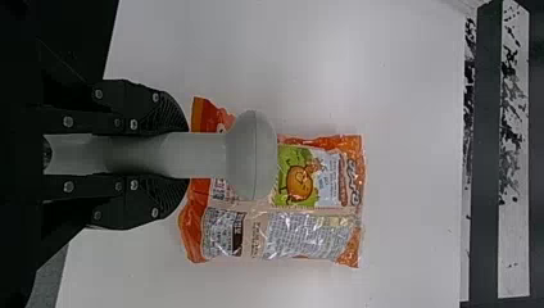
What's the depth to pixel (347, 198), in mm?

324mm

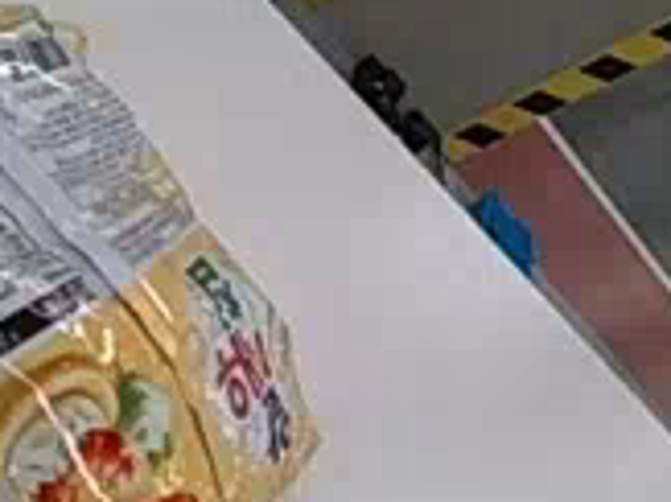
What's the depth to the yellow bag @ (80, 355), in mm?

275mm

